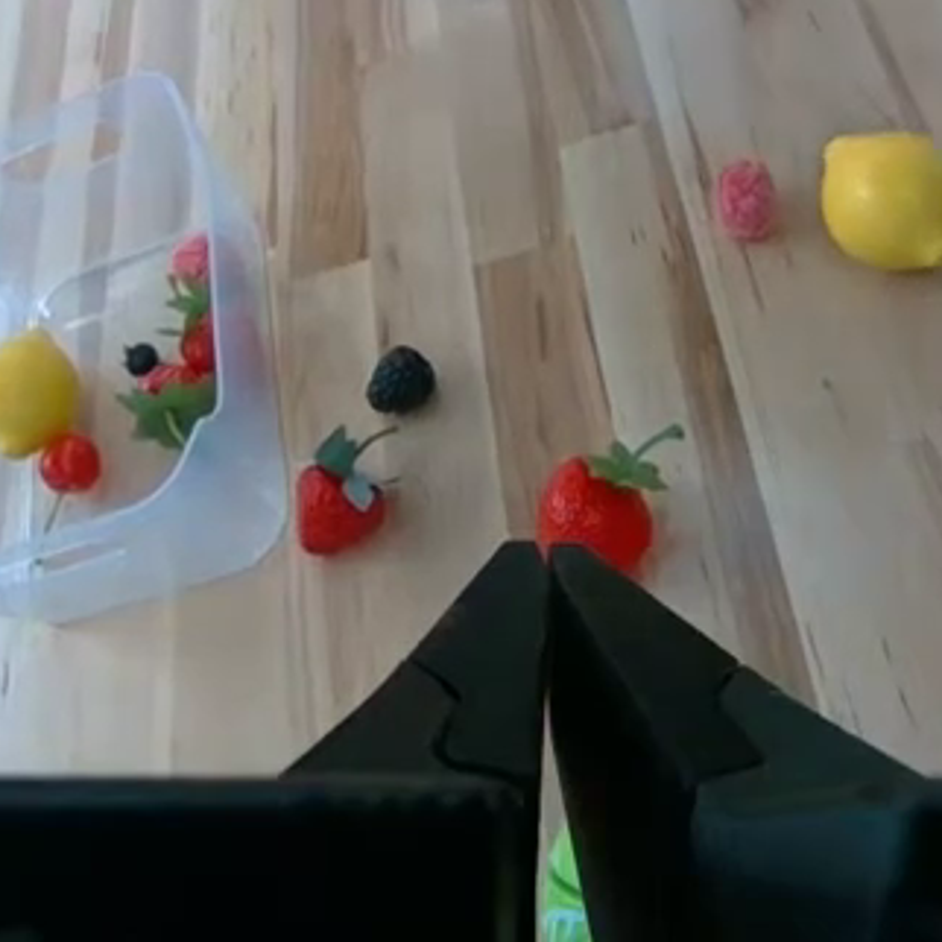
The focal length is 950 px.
[request] Is the lemon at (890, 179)'s center x pixel coordinate greater than the blackberry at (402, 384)'s?
[reply] yes
[request] A list of the two items meant to run from right to left was accidentally written left to right. Which item heads that mistaken list, the blackberry or the pink berry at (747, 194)?
[reply] the blackberry
[request] The pink berry would fall on which page of a book spread, left or right, if the image is printed mirrored?
[reply] left
[request] Taking x to grow rightward, would the offset dx = x_object - x_centre for the lemon be negative or positive?
[reply] positive
[request] With image rows numbered from the top starting at zero, is the row number of the blackberry smaller than that of the pink berry?
[reply] no
